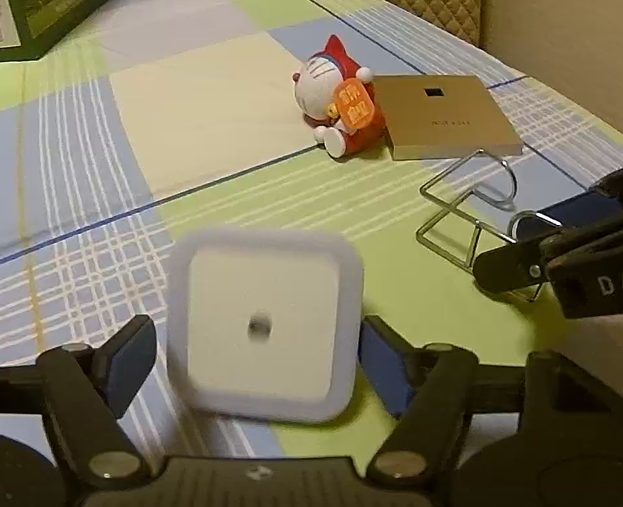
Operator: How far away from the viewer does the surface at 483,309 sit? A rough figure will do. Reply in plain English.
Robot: The camera is 211 millimeters from the surface at 483,309.
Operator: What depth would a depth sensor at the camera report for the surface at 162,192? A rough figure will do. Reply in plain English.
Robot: I'd say 262 millimeters.
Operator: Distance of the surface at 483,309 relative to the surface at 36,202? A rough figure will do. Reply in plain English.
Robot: About 249 millimeters, straight-line.
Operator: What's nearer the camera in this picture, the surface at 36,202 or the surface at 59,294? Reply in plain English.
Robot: The surface at 59,294 is the nearer one.
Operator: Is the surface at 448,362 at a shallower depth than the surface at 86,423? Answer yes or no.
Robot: No.
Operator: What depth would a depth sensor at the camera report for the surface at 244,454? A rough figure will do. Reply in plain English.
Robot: I'd say 167 millimeters.
